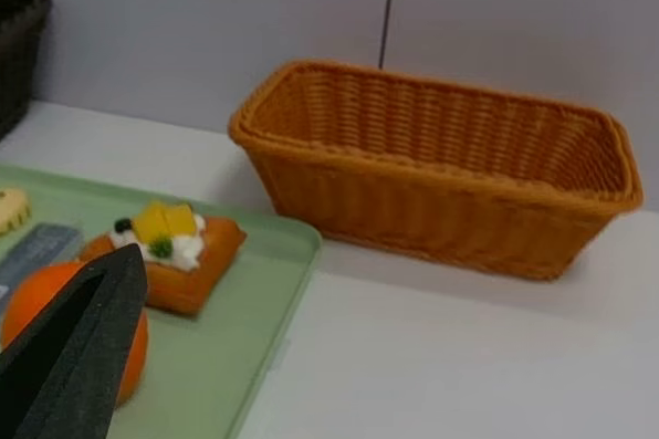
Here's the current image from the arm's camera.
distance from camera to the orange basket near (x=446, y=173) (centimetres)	47
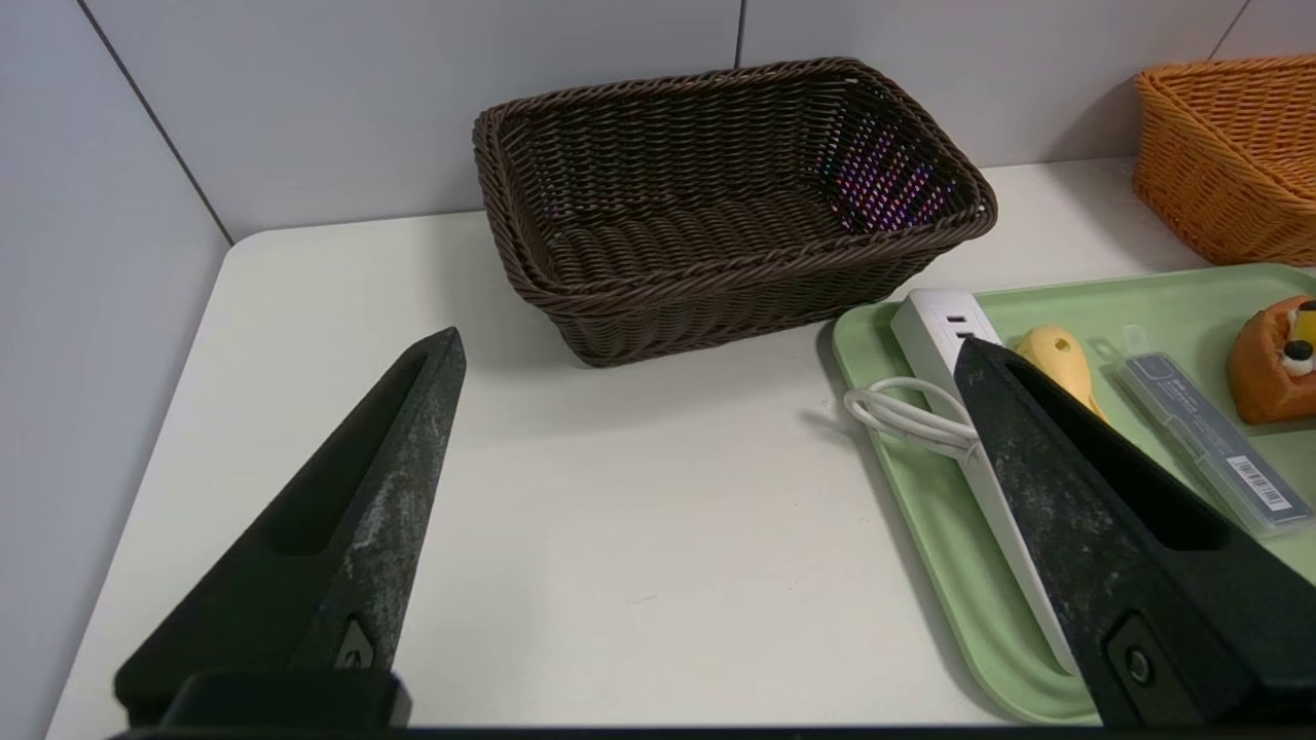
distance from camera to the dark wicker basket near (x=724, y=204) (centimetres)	53
